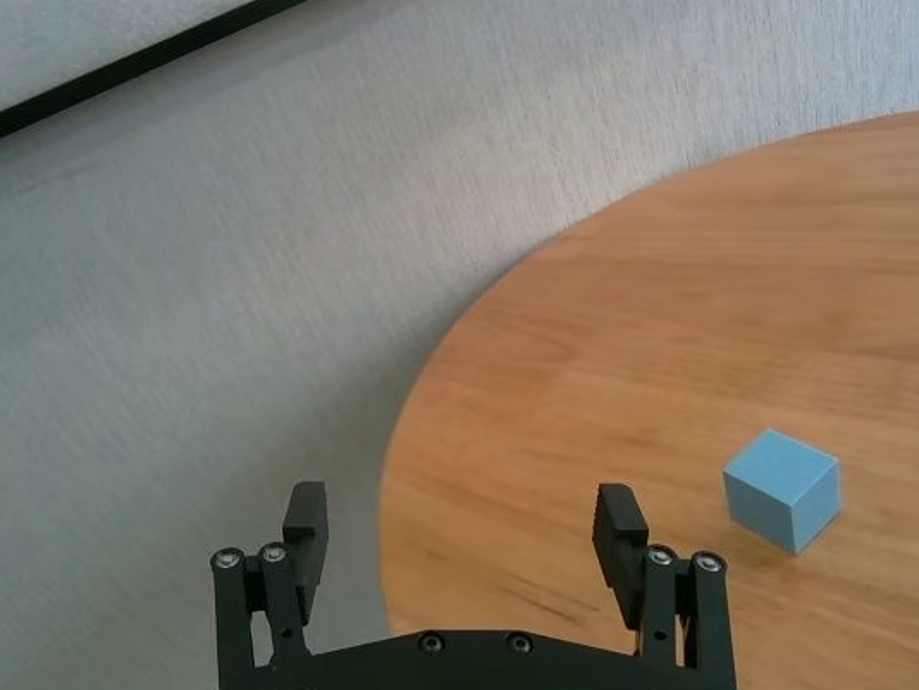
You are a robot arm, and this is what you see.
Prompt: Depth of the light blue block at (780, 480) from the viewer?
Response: 26.0 cm

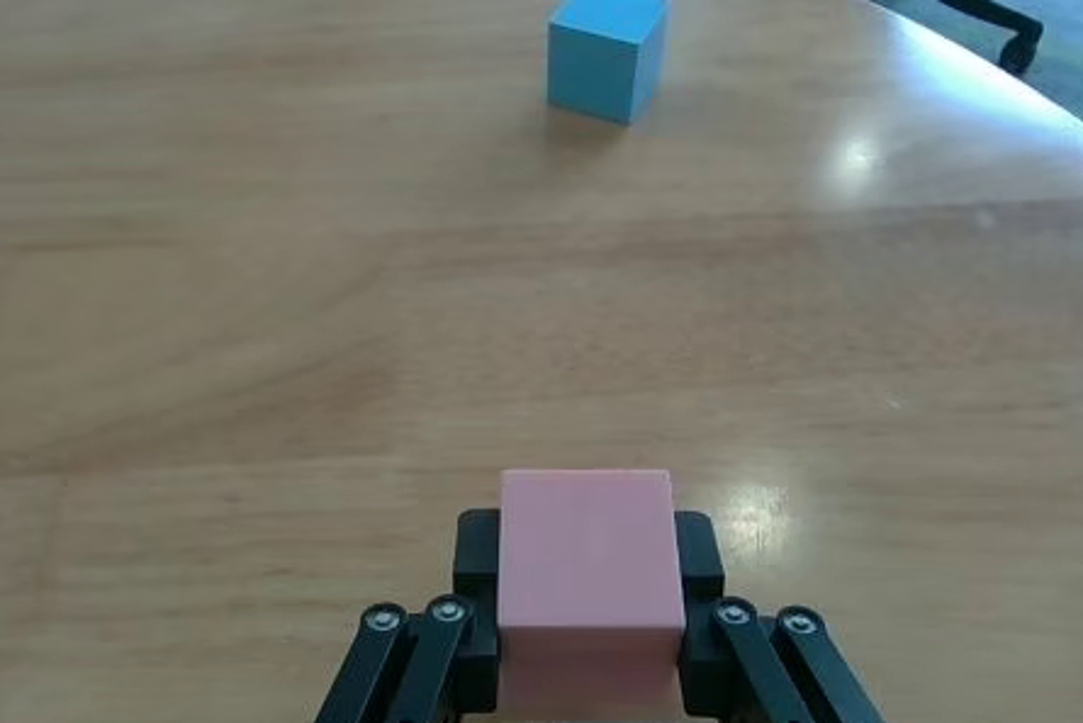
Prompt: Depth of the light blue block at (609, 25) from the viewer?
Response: 29.3 cm

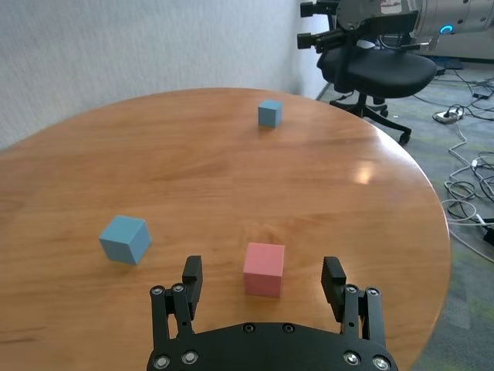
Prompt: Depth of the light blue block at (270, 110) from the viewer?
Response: 45.9 cm

